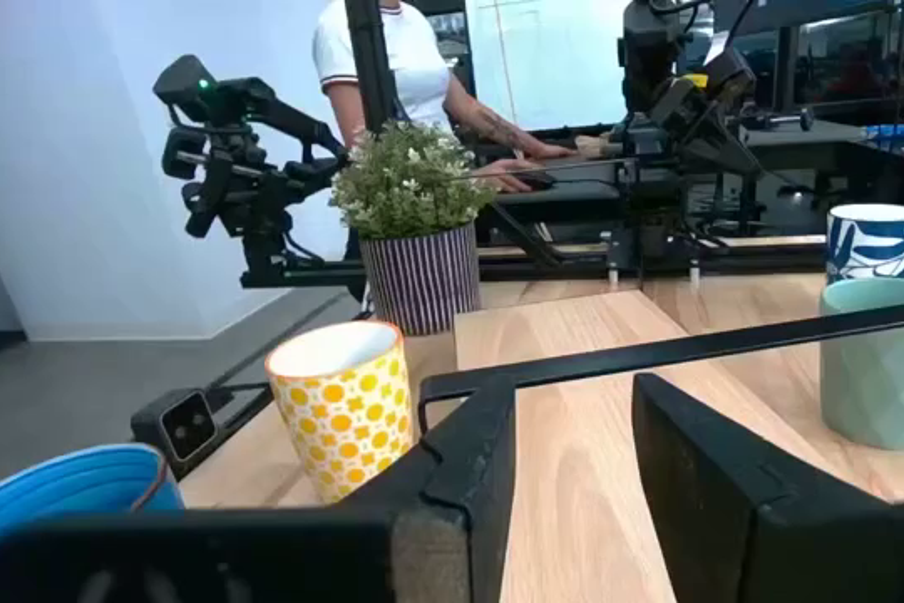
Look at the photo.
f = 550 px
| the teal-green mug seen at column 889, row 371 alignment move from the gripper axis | right by 21.9 centimeters and down by 10.6 centimeters |
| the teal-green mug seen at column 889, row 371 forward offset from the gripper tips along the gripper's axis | 21.3 centimeters |
